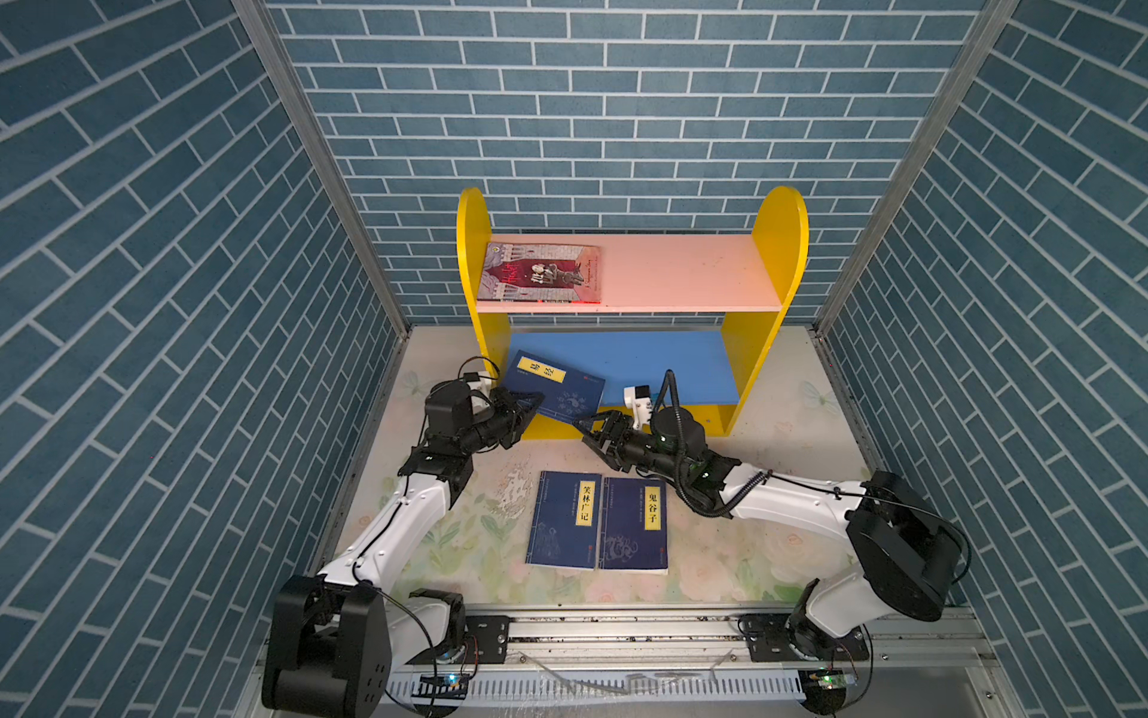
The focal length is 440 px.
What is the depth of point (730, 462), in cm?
64.6
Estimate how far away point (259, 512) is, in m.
0.739
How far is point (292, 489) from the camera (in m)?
0.811
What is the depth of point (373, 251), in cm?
109.1
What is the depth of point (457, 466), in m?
0.618
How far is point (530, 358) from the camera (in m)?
0.876
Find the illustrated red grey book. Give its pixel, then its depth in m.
(543, 273), 0.741 m
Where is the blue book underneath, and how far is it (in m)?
(634, 538), 0.856 m
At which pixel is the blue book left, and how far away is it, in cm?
(565, 519), 87.2 cm
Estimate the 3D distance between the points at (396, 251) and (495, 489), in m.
0.642
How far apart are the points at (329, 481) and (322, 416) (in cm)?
14.8
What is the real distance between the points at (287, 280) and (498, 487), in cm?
56.6
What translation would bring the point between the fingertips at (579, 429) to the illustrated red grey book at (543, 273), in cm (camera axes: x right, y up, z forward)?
-5.8, 26.8, -4.5
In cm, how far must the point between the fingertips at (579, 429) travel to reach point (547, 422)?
5.9
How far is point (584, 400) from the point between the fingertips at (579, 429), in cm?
7.3
